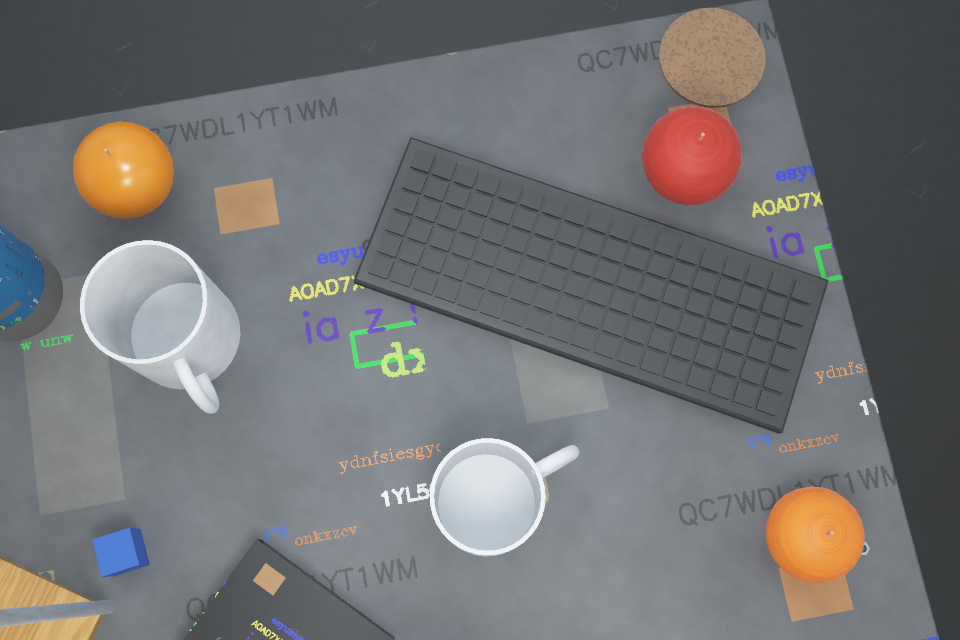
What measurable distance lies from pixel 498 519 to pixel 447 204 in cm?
25.5

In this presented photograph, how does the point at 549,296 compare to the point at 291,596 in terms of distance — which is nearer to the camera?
the point at 291,596

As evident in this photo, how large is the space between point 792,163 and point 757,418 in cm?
22.0

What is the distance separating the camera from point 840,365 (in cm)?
89.6

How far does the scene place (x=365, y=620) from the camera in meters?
0.831

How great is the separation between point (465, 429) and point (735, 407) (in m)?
0.212

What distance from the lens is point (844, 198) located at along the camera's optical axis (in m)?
1.681

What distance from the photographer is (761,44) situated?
3.122ft

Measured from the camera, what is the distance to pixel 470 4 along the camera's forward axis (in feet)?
5.734

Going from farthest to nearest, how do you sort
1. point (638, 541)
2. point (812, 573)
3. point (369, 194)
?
1. point (369, 194)
2. point (638, 541)
3. point (812, 573)

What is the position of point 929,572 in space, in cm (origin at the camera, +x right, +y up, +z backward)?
(62.6, -35.2, -156.3)

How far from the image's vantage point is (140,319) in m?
0.898

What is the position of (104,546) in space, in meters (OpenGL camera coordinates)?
(-0.280, -0.169, -0.836)

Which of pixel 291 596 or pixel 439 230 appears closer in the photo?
pixel 291 596

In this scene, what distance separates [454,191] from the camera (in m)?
0.909

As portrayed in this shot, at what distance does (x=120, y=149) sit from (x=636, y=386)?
441mm

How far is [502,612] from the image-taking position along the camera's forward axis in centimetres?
85.4
